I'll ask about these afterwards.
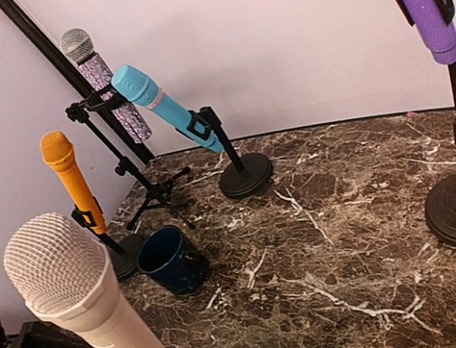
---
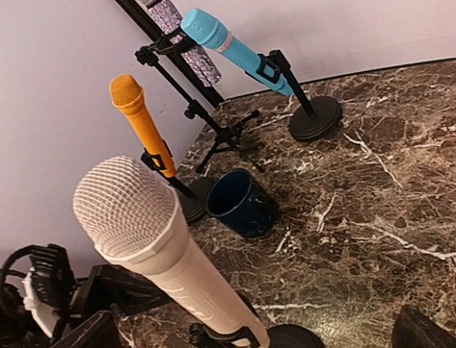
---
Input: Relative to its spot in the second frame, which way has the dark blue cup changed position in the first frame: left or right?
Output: left
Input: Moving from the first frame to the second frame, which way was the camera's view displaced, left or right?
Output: left
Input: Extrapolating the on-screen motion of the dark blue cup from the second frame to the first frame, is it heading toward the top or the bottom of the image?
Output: the bottom
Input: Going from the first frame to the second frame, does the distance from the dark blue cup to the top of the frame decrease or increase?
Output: decrease
